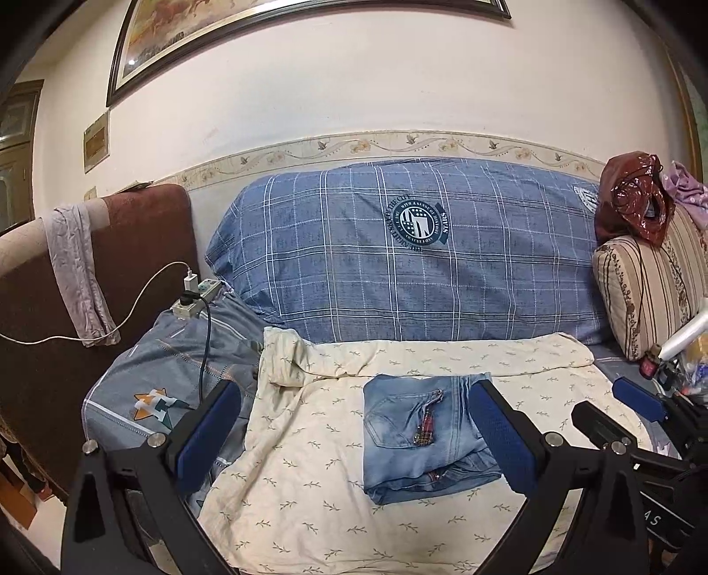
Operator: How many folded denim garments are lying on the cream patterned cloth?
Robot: There is one folded denim garment on the cream patterned cloth.
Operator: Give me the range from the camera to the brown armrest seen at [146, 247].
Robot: 26.9 inches
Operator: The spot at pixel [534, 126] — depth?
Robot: 26.6 inches
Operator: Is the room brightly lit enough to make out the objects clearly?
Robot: Yes, it's well lit.
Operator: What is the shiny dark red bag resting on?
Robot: The shiny dark red bag is resting on a striped cushion.
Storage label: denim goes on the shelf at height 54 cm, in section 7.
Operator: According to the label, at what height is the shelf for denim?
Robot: The shelf for denim is at a height of 54 cm.
